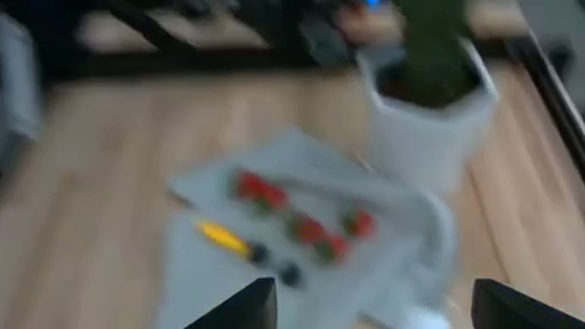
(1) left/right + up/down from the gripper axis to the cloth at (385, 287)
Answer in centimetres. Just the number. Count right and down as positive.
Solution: [3.1, 17.2]
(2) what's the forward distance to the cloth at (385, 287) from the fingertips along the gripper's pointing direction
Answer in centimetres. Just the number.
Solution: 31.9
